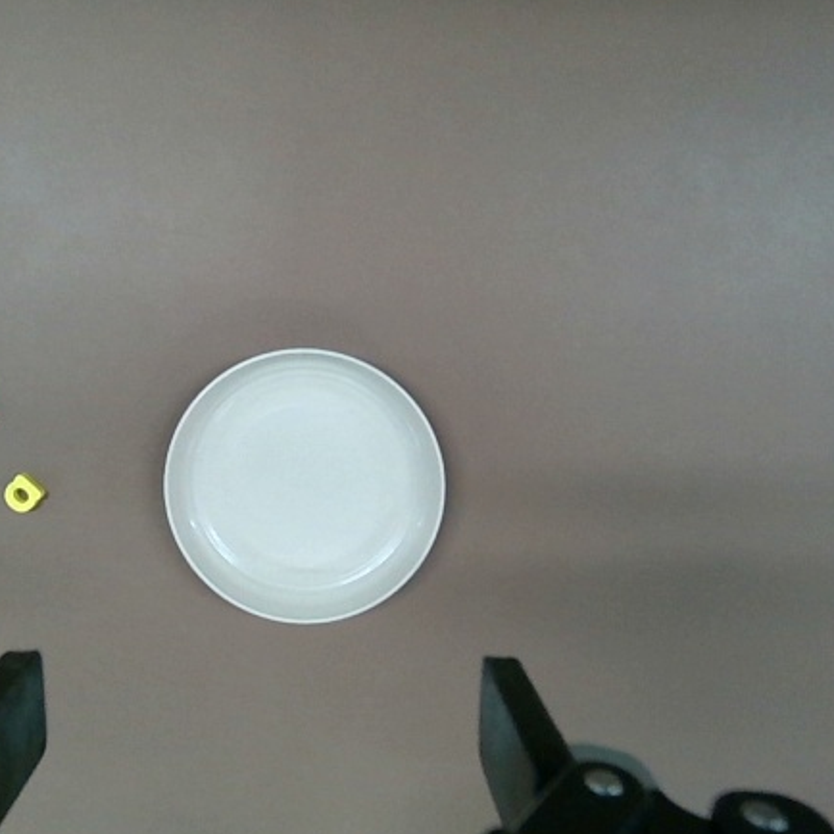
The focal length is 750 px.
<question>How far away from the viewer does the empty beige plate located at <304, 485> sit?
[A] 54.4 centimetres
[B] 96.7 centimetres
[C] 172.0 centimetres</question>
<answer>[A] 54.4 centimetres</answer>
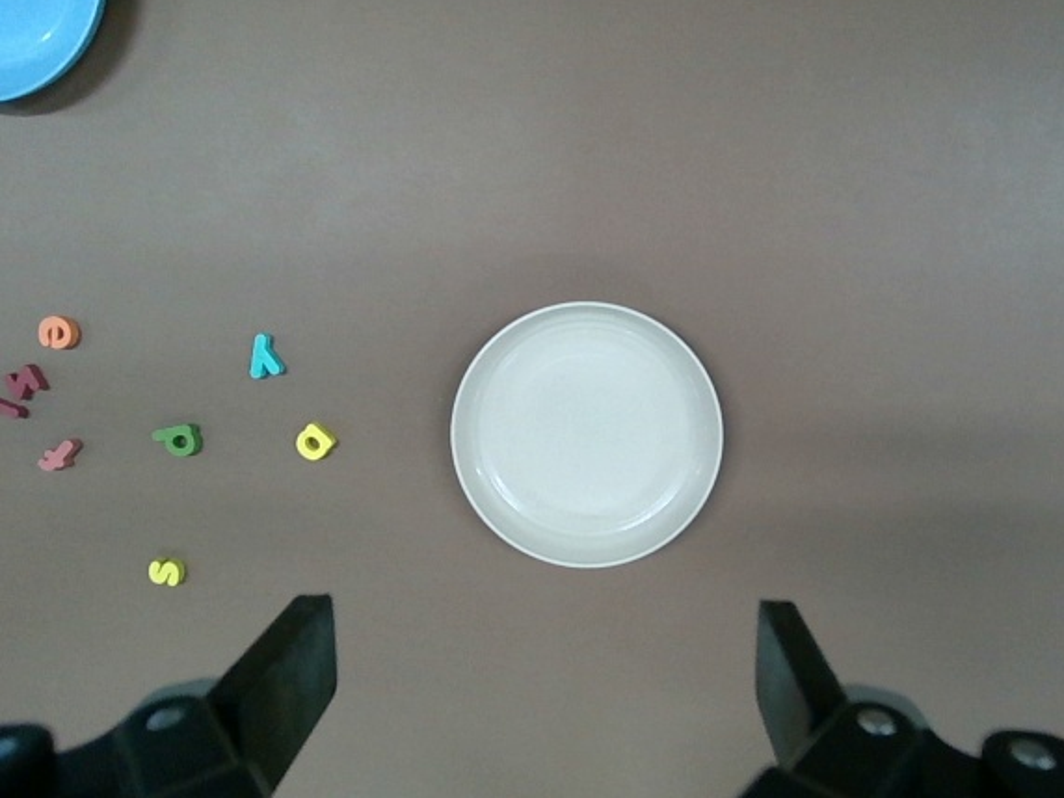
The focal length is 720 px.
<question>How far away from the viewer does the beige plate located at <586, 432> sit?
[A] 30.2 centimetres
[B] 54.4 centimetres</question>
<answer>[B] 54.4 centimetres</answer>
